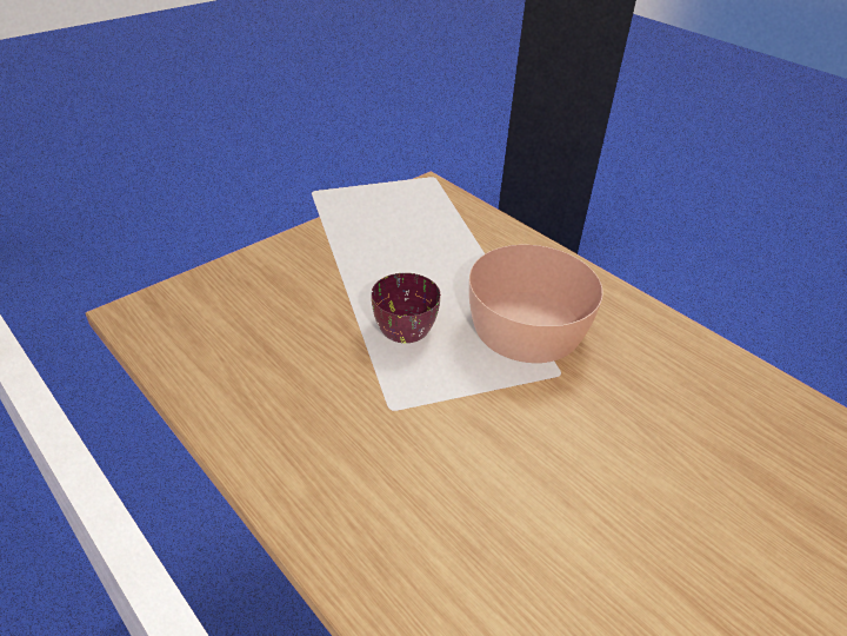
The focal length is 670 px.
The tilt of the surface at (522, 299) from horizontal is 0°.
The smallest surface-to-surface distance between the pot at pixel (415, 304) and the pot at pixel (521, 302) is 4.4 centimetres.
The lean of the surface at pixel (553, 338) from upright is 6°.
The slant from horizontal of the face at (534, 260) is 83°.
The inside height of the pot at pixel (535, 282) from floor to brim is 8.7 centimetres.
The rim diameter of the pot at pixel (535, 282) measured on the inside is 20.2 centimetres.
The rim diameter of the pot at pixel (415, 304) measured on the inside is 10.5 centimetres.
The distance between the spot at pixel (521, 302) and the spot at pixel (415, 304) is 18.2 centimetres.
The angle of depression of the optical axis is 41°.
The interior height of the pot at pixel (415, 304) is 6.5 centimetres.
